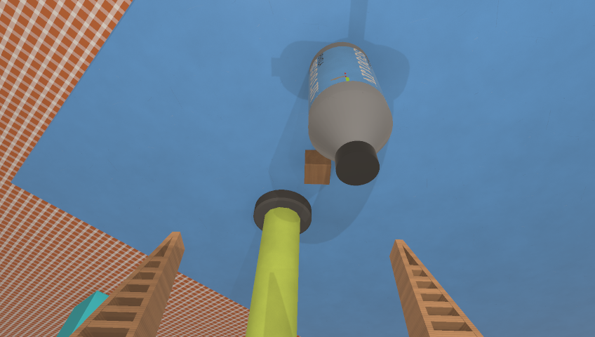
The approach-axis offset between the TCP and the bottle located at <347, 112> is 0.128 meters.
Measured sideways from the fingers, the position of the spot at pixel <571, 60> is 0.296 meters to the right.
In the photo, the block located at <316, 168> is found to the right of the gripper.
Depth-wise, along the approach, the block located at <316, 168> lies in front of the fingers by 0.235 meters.
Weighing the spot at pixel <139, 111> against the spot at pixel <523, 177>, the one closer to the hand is the spot at pixel <139, 111>.
